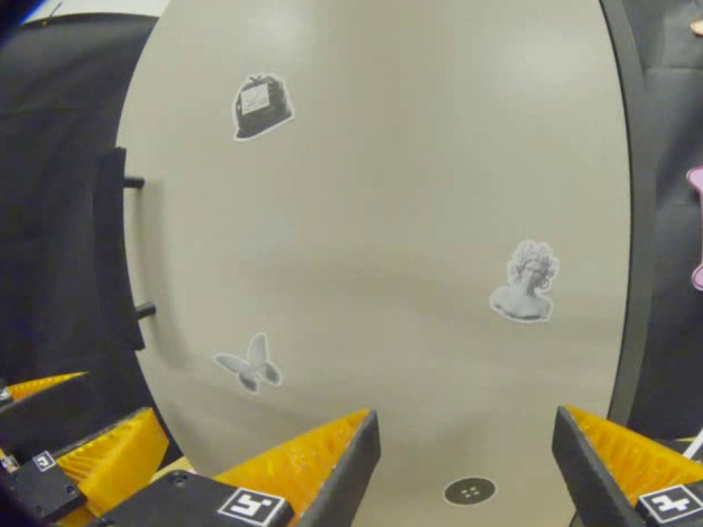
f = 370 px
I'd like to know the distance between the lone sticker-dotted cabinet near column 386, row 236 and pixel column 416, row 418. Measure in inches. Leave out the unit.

5.4

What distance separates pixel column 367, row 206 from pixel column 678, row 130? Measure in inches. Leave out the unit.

28.5

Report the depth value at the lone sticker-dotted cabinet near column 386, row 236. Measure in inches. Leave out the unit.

8.0

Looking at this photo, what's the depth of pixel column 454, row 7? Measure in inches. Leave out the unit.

6.8

